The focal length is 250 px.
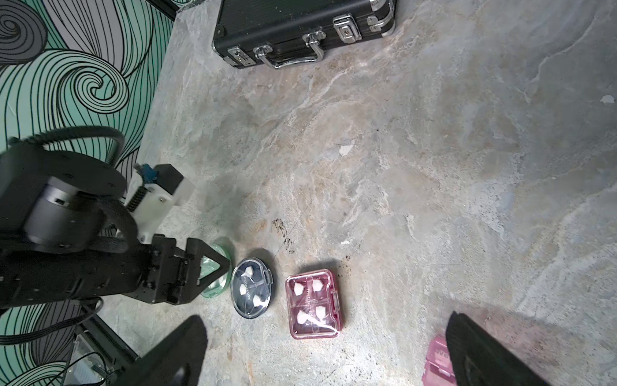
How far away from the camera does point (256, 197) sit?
1.272 feet

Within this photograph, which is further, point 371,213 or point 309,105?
point 309,105

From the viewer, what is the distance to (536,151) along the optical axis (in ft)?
0.731

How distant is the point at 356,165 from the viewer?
1.020ft

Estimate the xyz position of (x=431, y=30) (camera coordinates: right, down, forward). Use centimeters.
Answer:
(15.1, -18.5, 29.3)

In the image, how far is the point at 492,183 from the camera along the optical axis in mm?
236

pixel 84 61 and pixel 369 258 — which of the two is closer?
pixel 369 258

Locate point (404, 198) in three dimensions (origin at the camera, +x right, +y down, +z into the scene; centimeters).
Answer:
(10.9, 0.5, 27.5)

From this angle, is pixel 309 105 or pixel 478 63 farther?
pixel 309 105

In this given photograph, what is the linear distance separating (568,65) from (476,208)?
15.1 cm

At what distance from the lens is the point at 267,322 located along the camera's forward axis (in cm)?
34.0

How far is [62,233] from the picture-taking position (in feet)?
0.653

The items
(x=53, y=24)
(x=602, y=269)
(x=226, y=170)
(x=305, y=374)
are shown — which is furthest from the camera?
(x=53, y=24)

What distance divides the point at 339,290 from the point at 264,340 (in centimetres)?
13.0

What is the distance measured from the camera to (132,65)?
63.4 centimetres

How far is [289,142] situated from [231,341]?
28.4cm

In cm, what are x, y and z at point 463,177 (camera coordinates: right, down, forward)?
(16.1, -1.5, 25.0)

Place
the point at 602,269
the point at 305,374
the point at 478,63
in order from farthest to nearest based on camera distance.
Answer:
the point at 305,374
the point at 478,63
the point at 602,269

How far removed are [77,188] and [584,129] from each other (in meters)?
0.423

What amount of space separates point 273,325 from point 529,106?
37.3 centimetres

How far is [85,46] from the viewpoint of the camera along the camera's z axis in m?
0.562

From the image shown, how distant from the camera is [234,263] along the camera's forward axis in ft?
1.267

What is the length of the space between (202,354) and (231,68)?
48.5 cm
